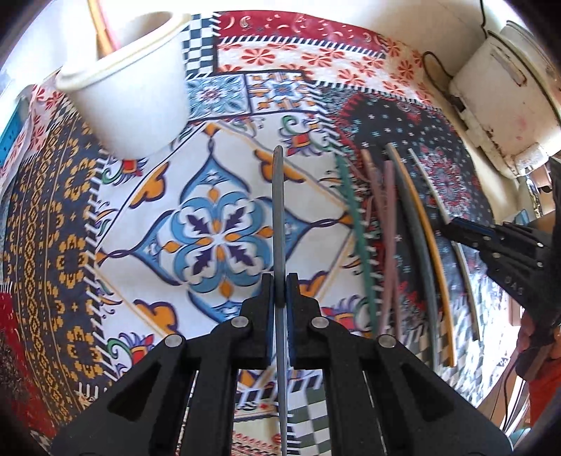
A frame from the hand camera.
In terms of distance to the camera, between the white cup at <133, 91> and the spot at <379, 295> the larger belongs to the spot at <379, 295>.
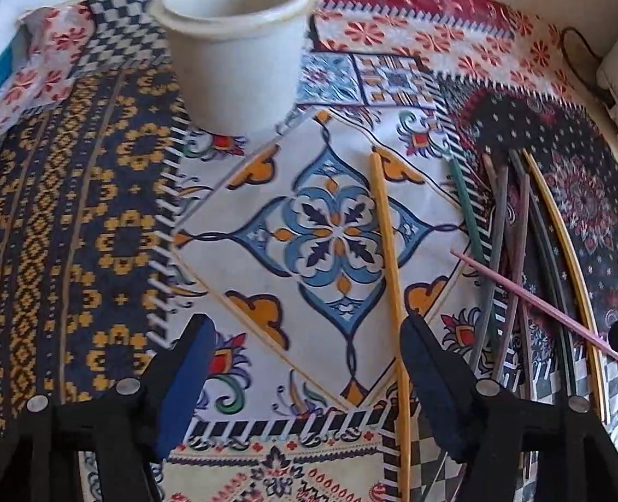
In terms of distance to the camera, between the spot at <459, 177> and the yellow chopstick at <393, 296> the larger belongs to the spot at <459, 177>.
